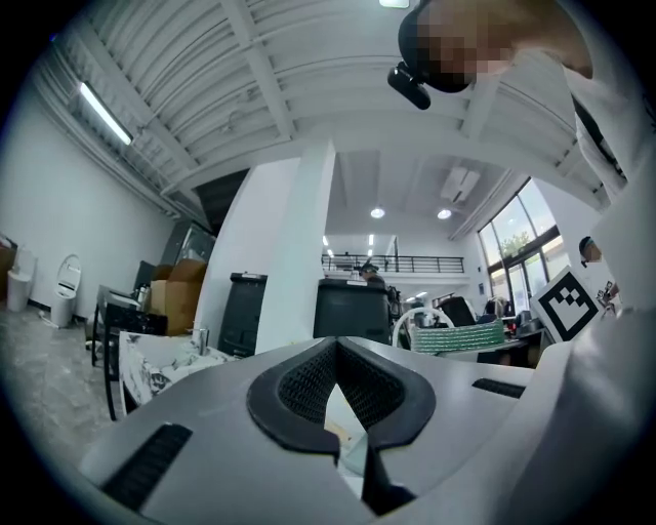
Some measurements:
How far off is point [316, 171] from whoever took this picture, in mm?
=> Roughly 999 mm from the viewpoint.
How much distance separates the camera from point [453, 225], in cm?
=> Depth: 585 cm.
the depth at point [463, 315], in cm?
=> 104 cm or so.
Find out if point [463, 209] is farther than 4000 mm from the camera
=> Yes.
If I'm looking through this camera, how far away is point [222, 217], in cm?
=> Maybe 235 cm.
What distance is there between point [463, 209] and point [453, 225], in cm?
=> It comes to 91 cm.
